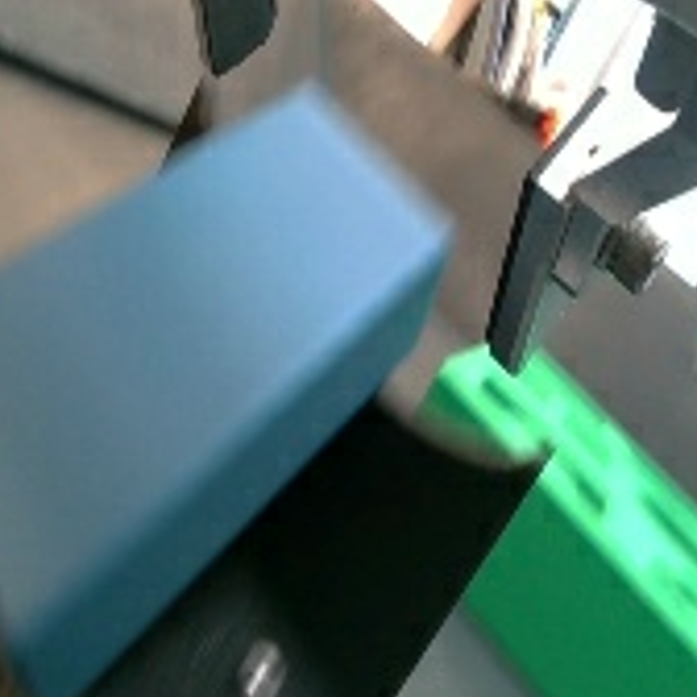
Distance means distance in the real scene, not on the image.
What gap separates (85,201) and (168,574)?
195 mm

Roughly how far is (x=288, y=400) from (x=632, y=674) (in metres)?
0.17

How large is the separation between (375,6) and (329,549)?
0.56 meters

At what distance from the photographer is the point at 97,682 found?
12.2 centimetres

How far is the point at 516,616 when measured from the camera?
0.24 metres

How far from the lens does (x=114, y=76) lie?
0.37 m

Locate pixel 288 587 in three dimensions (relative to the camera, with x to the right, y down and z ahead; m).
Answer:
(-0.015, 0.045, 0.166)

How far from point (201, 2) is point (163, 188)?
1.50 inches

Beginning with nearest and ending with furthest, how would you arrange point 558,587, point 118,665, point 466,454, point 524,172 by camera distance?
point 118,665 < point 466,454 < point 558,587 < point 524,172

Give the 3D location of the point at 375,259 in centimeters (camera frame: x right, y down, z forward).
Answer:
(0.6, -1.4, 13.6)

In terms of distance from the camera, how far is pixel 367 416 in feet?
0.51

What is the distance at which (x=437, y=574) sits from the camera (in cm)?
15.1

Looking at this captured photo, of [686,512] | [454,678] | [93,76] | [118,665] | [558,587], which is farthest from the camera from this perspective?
[686,512]

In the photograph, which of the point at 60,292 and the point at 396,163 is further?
the point at 396,163

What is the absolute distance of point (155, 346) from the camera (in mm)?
110

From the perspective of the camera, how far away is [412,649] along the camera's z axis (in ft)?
0.51

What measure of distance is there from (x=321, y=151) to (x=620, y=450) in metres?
0.31

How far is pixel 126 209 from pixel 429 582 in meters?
0.09

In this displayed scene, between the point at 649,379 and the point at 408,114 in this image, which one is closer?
the point at 649,379

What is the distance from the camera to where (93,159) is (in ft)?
1.01

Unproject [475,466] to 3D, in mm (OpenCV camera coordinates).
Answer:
(28, 20, 147)

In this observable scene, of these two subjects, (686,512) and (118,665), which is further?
(686,512)

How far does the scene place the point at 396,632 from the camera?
156 millimetres
